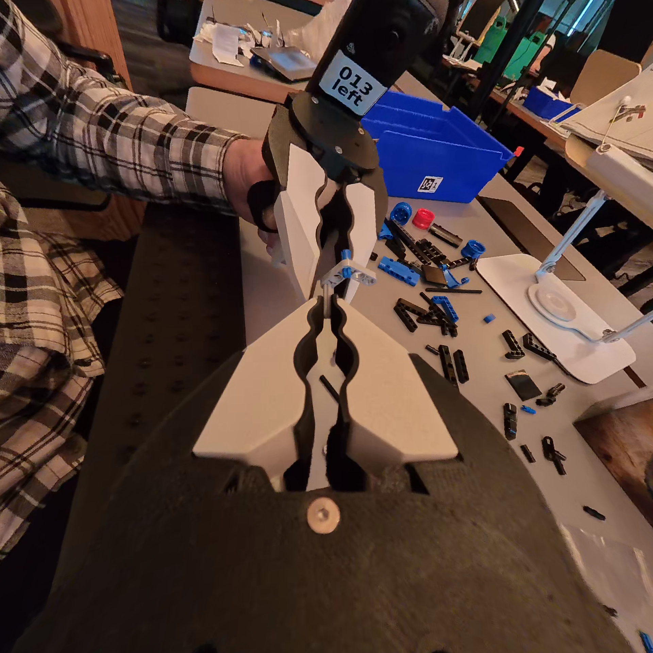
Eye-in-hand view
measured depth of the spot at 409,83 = 38.6 in.
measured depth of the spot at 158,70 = 90.2 in.
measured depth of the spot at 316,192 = 6.6 in.
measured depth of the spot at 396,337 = 12.2 in.
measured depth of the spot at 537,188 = 84.7 in.
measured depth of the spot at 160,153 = 10.5 in.
